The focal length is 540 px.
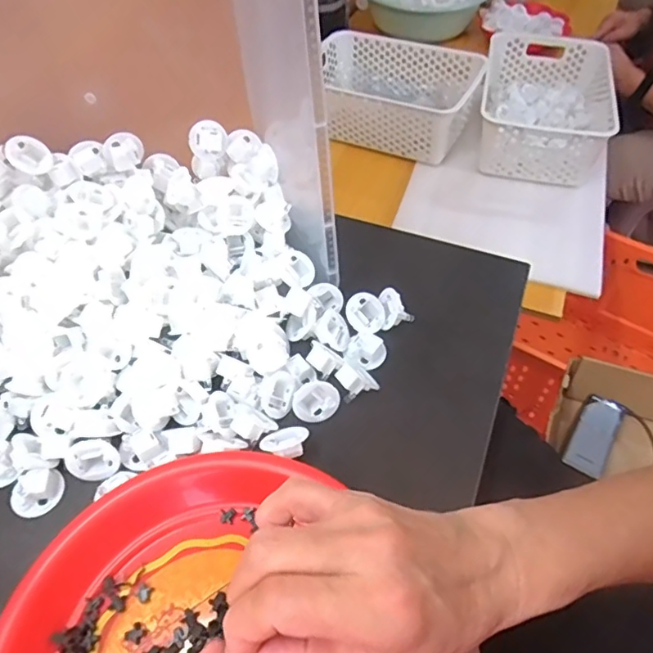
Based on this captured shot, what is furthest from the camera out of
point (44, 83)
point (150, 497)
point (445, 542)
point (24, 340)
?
point (44, 83)

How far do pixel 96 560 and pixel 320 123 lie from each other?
307 mm

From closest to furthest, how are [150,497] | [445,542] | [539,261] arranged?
[445,542] < [150,497] < [539,261]

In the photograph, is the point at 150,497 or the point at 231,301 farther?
the point at 231,301

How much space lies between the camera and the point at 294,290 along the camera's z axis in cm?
42.7

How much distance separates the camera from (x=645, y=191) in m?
1.210

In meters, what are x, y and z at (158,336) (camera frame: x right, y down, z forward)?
(-0.124, 0.008, 0.399)

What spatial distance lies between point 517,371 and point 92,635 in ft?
2.914

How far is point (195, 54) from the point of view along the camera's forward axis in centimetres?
44.7

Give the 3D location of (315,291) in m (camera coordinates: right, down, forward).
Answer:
(-0.009, -0.028, 0.432)

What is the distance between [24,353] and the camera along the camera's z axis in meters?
0.386

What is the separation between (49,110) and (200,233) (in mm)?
152

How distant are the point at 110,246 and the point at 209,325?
0.365ft

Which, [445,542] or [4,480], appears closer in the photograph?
[445,542]

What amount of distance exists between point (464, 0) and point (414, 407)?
3.806 feet

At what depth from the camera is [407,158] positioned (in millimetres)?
975

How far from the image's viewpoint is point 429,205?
0.896 meters

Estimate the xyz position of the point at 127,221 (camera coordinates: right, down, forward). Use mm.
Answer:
(-168, -89, 457)

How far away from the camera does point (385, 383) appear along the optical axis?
1.335 feet

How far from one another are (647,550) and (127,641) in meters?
0.280

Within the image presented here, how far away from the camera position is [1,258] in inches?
16.32

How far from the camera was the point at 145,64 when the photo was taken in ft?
1.455

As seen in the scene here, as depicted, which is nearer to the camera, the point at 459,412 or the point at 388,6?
the point at 459,412
